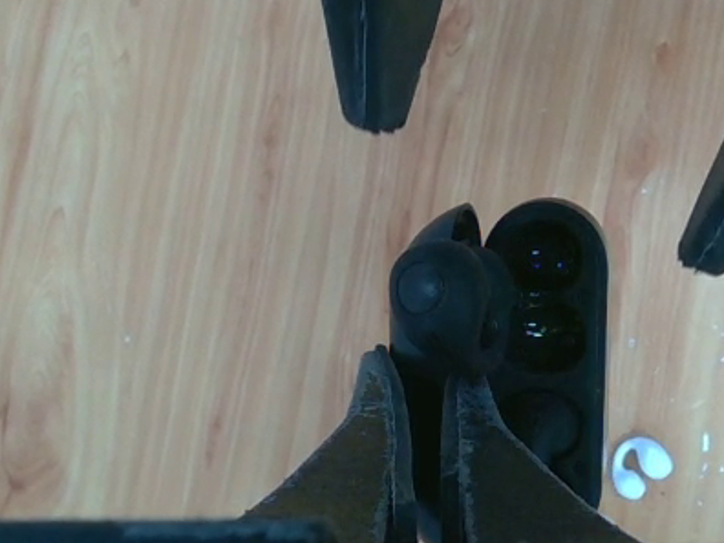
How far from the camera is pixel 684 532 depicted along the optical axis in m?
0.336

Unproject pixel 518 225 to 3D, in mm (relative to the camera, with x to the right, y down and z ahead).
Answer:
(30, -9, 147)

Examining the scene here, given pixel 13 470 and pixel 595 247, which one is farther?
pixel 13 470

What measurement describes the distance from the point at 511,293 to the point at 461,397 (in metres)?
0.033

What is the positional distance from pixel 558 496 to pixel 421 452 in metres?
0.019

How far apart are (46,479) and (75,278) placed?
0.352 feet

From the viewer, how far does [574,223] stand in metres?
0.144

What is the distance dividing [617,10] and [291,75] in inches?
6.36

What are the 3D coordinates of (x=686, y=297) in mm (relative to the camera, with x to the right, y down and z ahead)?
(146, 12, 342)

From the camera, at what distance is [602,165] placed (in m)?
0.356

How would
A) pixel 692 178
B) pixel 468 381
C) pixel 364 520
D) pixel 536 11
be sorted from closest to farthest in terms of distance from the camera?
pixel 364 520 < pixel 468 381 < pixel 692 178 < pixel 536 11

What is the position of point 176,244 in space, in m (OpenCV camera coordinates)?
(-0.094, -0.014, 0.418)

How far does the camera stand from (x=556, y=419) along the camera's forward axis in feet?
0.472

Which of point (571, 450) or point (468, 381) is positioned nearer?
point (468, 381)

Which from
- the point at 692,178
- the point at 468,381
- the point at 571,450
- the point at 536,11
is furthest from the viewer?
the point at 536,11

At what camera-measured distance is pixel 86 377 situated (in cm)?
42.8

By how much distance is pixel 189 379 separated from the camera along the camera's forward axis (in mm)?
411

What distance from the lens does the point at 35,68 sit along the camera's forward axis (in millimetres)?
449

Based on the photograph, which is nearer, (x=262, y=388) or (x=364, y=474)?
(x=364, y=474)

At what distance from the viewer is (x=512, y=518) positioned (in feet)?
0.249

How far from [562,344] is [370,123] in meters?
0.061

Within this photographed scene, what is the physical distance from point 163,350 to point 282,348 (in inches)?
2.56

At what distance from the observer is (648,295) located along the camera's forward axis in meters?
0.347
